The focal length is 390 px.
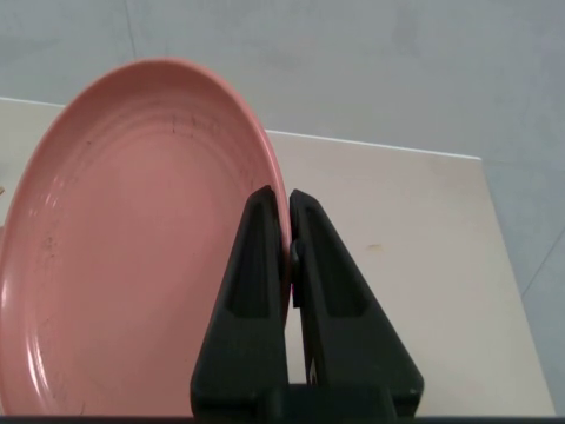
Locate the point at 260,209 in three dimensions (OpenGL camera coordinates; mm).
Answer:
(-6, 1, -105)

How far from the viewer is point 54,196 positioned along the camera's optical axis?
0.176 m

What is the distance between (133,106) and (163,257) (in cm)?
6.4

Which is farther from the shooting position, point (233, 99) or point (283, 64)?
point (283, 64)

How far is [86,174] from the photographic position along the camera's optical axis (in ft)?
0.565

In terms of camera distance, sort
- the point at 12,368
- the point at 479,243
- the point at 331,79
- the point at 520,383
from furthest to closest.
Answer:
1. the point at 331,79
2. the point at 479,243
3. the point at 520,383
4. the point at 12,368

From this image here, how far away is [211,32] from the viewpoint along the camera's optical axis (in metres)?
0.621

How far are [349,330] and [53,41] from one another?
0.865 meters

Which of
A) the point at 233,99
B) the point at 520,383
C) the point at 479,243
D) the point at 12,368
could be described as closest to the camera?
the point at 233,99

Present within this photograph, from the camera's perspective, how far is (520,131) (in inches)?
23.39

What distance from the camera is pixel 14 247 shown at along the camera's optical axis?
0.576 feet

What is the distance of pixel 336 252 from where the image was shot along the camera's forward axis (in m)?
0.094

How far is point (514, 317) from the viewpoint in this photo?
1.255 ft

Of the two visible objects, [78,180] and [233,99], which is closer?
[233,99]

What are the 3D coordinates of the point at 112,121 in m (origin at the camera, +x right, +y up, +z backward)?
(-0.074, 0.039, -0.163)

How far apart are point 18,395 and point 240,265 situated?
144 millimetres

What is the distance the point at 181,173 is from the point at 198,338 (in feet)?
0.207

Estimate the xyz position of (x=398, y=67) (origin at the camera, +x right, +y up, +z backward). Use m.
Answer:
(0.170, 0.213, -0.581)

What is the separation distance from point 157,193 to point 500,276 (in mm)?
399

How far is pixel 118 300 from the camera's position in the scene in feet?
0.527

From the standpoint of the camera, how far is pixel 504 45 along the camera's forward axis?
20.90 inches

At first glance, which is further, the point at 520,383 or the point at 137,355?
the point at 520,383

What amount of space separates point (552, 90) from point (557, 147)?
9.3 centimetres
